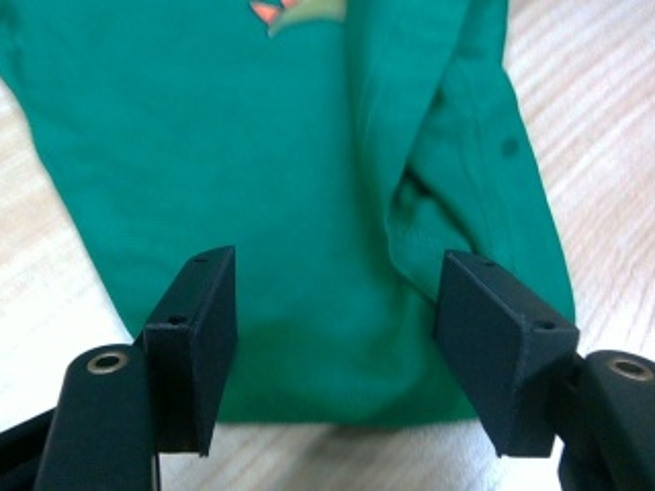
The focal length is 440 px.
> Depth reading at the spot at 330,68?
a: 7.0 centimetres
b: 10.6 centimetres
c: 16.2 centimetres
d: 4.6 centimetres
c
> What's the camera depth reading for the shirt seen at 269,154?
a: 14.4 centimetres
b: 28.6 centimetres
a
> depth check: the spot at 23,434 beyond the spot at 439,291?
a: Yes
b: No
b
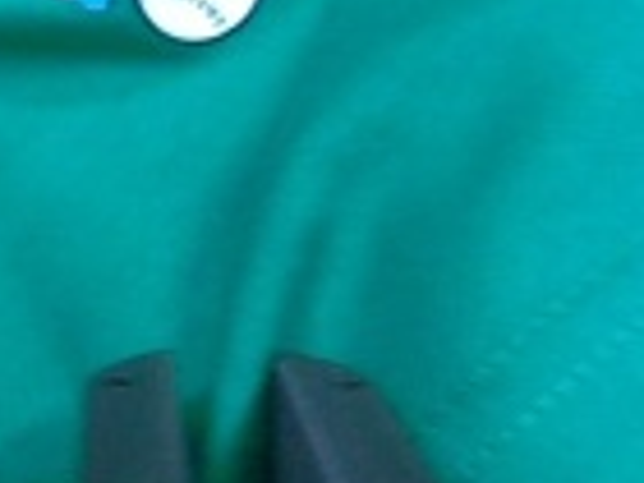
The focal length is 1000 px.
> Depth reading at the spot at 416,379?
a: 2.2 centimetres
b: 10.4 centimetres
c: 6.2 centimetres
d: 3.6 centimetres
b
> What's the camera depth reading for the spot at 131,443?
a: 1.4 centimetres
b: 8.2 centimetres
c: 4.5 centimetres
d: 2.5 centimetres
b
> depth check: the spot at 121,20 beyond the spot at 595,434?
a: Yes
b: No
a
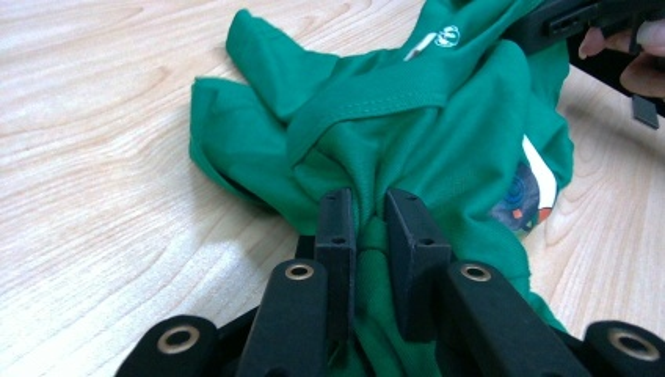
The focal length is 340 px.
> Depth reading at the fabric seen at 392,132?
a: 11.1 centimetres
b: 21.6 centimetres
a
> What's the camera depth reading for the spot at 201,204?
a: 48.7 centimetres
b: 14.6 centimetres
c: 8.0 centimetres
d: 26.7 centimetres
b
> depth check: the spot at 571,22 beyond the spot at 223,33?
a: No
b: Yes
a
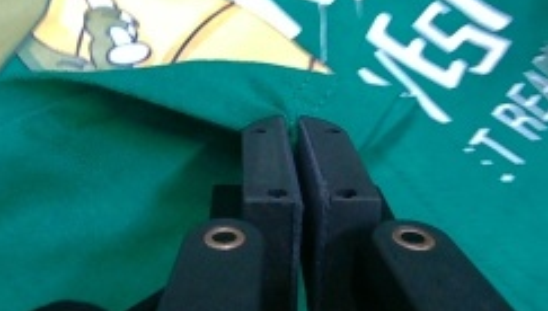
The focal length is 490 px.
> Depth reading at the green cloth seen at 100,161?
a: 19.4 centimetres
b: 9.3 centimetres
b
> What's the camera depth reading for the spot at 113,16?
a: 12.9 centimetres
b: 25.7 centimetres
a
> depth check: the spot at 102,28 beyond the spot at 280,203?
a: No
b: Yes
b
